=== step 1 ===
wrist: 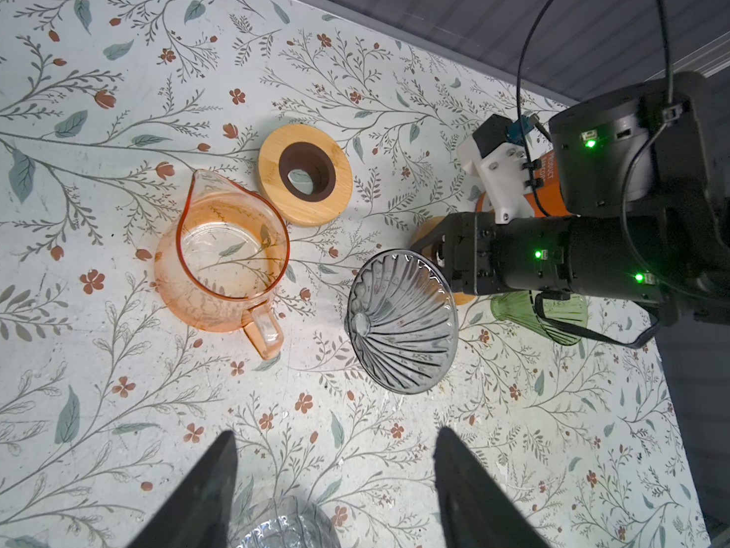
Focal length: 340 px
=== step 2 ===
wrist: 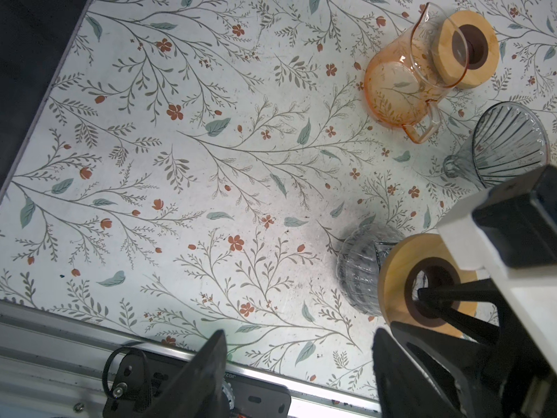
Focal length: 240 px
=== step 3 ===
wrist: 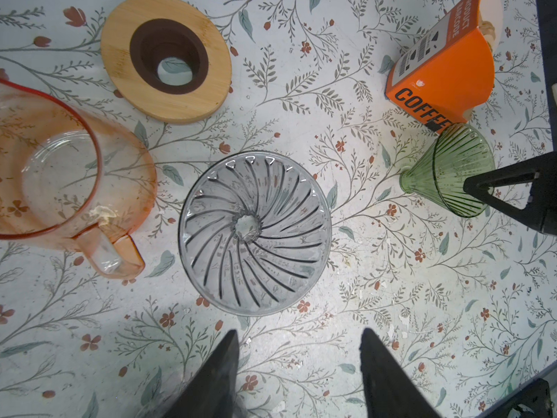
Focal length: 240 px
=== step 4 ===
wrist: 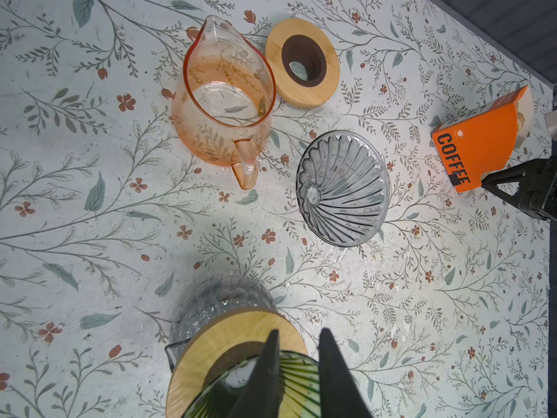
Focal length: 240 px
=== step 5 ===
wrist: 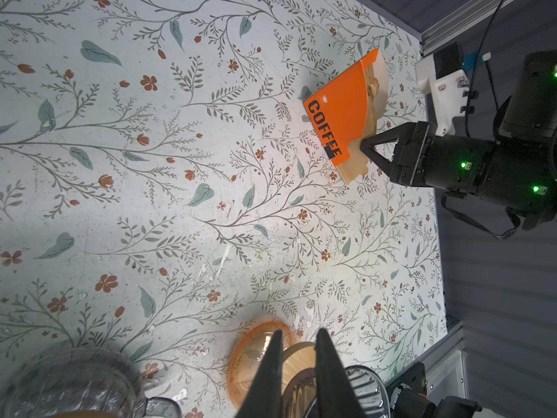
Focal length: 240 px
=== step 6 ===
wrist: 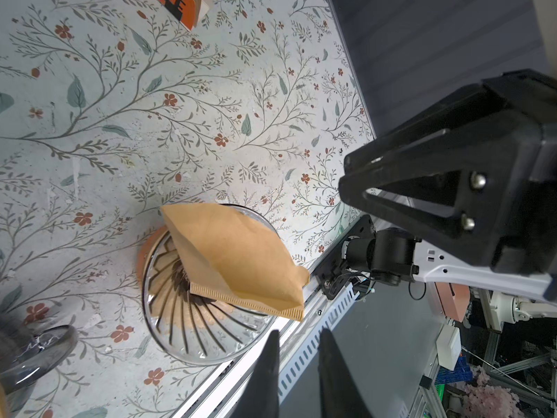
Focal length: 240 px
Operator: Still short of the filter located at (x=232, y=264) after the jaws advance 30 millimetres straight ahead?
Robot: Yep.
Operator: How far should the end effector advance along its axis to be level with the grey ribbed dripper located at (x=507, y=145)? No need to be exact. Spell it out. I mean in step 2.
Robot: Two hundred forty-one millimetres.
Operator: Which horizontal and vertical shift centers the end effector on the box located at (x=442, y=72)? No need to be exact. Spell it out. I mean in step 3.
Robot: Right by one hundred sixty-one millimetres; up by ninety-eight millimetres.
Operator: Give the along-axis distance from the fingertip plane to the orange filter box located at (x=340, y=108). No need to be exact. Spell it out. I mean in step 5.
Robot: Two hundred ninety-five millimetres.
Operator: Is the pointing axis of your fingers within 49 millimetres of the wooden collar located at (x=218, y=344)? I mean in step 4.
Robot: Nope.
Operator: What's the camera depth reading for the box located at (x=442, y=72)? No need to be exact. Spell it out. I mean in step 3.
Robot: Two hundred fifty-eight millimetres.
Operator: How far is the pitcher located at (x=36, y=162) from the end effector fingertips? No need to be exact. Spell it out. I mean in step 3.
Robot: Two hundred forty-six millimetres.
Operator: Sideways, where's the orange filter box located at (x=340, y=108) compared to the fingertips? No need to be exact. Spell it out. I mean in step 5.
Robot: Right by sixty-three millimetres.
